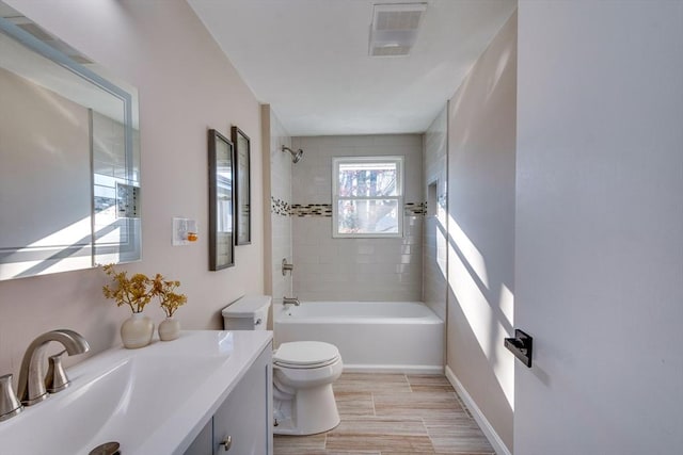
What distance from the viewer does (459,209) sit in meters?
2.55

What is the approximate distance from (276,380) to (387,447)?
79 centimetres

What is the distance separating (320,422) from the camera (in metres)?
2.13

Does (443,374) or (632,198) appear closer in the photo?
(632,198)

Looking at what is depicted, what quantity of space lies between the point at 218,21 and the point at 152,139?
33.1 inches

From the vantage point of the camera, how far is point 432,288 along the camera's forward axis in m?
3.45

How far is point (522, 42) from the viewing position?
0.93m

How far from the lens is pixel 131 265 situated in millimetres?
1197

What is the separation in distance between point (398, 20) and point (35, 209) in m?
1.71

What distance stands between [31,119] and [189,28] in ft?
3.54

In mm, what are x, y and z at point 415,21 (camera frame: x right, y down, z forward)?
(384, -1068, 1697)

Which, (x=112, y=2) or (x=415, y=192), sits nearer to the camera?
(x=112, y=2)

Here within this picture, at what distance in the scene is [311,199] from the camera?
3.97 meters

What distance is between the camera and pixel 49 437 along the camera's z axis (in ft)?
2.38

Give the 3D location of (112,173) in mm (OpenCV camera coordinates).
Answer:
(-746, -177, 1067)

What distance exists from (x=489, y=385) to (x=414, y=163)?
2541 millimetres

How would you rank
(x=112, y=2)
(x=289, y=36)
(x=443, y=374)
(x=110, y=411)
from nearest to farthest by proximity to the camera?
(x=110, y=411) → (x=112, y=2) → (x=289, y=36) → (x=443, y=374)

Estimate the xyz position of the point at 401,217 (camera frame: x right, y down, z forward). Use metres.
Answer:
(0.72, -0.11, 3.91)

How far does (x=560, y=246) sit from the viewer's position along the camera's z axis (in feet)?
2.49

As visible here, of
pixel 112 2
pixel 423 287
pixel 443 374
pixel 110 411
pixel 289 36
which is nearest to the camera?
pixel 110 411

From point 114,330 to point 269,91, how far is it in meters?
2.06

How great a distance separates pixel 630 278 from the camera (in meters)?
0.57

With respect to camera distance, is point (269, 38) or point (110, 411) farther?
point (269, 38)
